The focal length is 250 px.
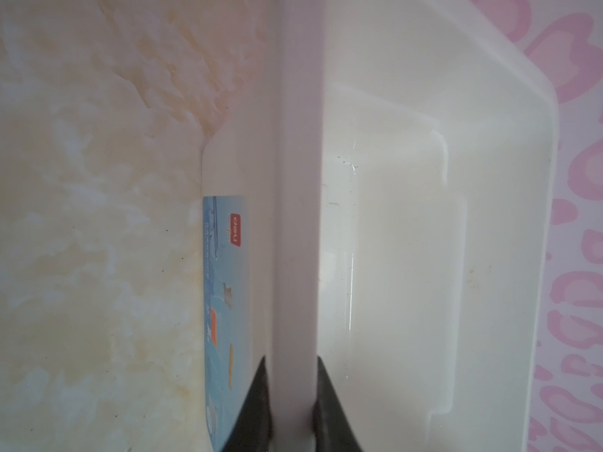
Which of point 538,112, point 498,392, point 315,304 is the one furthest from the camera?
point 498,392

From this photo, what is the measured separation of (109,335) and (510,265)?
1.008ft

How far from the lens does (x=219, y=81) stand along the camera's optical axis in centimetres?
21.1

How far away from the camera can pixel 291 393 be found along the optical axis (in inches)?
2.63

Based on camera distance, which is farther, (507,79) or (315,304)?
(507,79)

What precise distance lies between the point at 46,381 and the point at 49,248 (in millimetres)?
81

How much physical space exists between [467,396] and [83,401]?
309 millimetres

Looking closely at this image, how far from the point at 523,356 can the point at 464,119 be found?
0.18 metres

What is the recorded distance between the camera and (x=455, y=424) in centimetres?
24.4

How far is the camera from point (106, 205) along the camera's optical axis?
0.544 feet

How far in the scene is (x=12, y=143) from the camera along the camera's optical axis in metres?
0.13

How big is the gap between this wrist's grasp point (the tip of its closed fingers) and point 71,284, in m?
0.16

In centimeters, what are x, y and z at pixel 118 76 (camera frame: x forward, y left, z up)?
(16.3, 12.3, 9.4)

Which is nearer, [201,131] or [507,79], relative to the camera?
[507,79]

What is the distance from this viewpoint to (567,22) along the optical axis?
0.25 m

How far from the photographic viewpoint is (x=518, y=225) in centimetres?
20.1

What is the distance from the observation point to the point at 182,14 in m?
0.19

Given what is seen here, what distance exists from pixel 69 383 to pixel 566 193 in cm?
51.0

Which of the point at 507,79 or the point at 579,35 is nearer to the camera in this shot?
the point at 507,79

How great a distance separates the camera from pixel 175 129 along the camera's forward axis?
191 mm

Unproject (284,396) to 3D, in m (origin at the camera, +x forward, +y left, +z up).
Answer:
(0.066, 0.005, -0.042)

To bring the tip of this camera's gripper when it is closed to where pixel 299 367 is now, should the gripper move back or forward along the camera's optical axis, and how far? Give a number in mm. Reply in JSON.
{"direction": "back", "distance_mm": 27}

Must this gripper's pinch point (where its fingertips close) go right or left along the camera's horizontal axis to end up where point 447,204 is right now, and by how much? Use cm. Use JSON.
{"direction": "right", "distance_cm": 13.3}

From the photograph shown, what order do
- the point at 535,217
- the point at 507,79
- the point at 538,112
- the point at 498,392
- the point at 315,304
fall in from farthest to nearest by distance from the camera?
the point at 498,392, the point at 535,217, the point at 538,112, the point at 507,79, the point at 315,304

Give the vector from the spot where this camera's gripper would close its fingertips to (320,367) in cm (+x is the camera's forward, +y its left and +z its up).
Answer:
(-0.9, -1.2, 0.6)

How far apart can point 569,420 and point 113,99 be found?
758mm

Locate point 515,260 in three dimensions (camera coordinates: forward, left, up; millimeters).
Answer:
(206, -166, -25)
